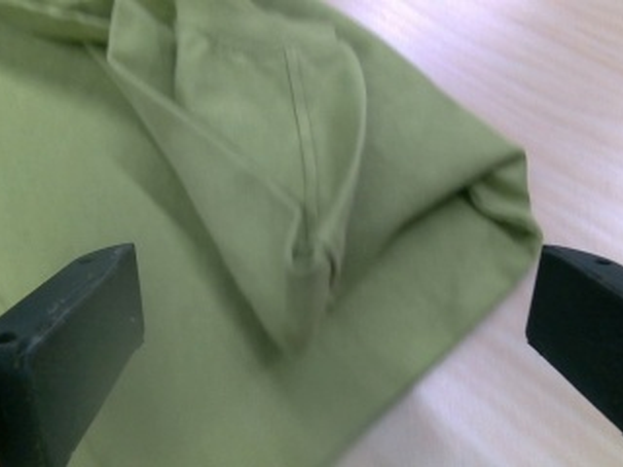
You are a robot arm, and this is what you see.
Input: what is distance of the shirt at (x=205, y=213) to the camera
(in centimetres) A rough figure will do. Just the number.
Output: 14
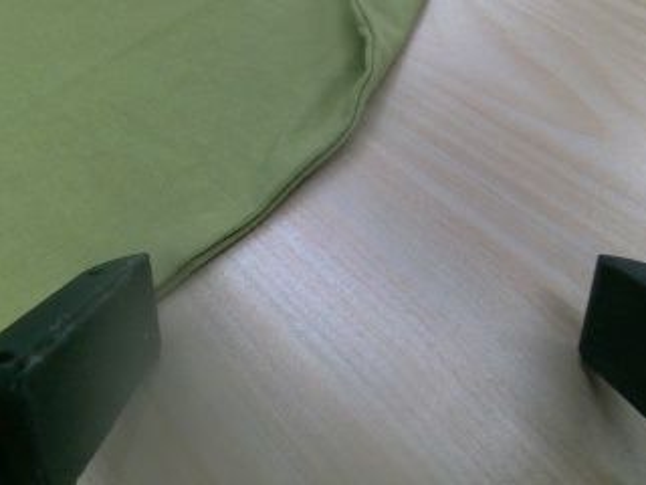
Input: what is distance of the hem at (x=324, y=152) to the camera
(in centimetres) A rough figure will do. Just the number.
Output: 12
